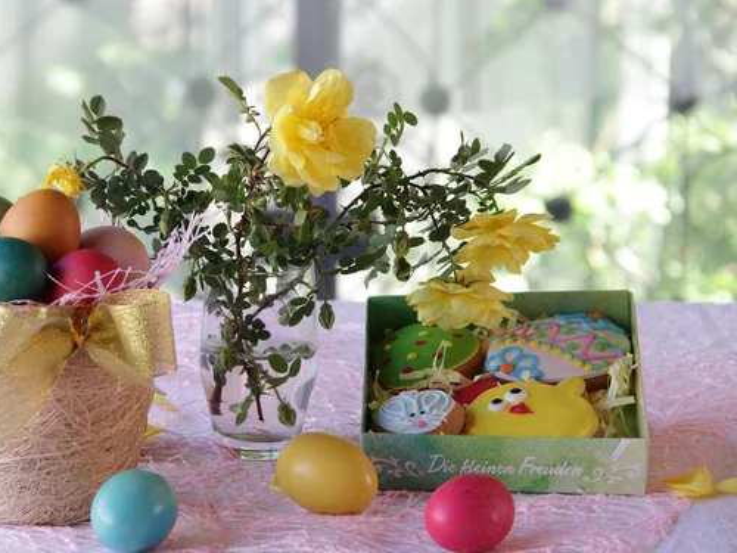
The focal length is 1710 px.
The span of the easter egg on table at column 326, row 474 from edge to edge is 4.4 centimetres.
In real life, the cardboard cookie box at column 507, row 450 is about 16.0 centimetres long.
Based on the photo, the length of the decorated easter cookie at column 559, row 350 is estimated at 9.0 centimetres.
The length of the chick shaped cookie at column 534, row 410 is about 7.5 centimetres.
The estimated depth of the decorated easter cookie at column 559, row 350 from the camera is 107.7 centimetres.
